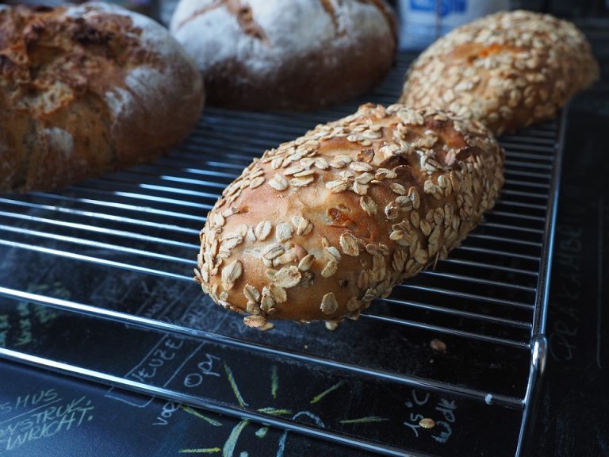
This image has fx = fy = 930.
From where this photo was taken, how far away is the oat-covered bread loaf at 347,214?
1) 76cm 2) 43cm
2) 43cm
